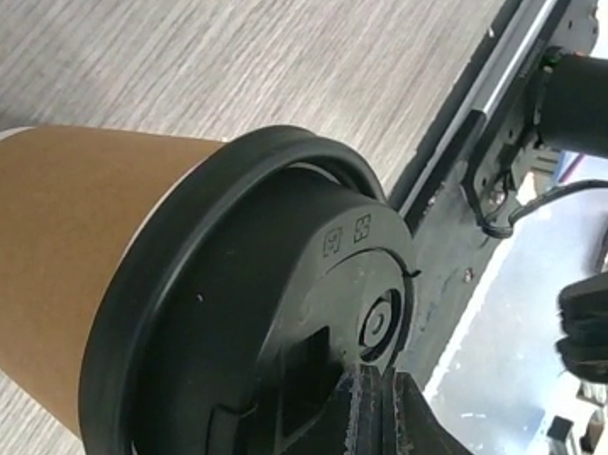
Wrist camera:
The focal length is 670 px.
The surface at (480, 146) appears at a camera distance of 0.402 m.
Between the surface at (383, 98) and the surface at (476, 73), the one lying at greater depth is the surface at (476, 73).
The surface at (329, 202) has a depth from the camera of 0.124 m.
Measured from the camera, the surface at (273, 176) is 0.129 m away.
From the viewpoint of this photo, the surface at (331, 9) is 0.274 m away.
